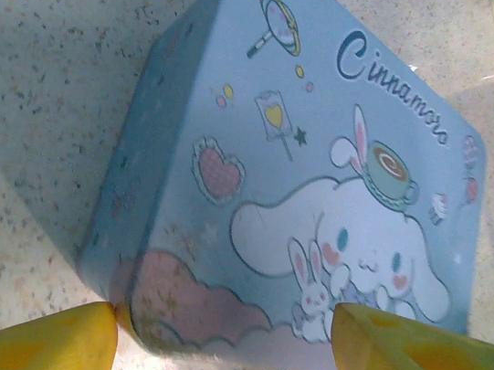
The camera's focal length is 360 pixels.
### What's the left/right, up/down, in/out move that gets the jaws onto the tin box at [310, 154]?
29 millimeters to the right, 29 millimeters up and 47 millimeters forward in the gripper frame.

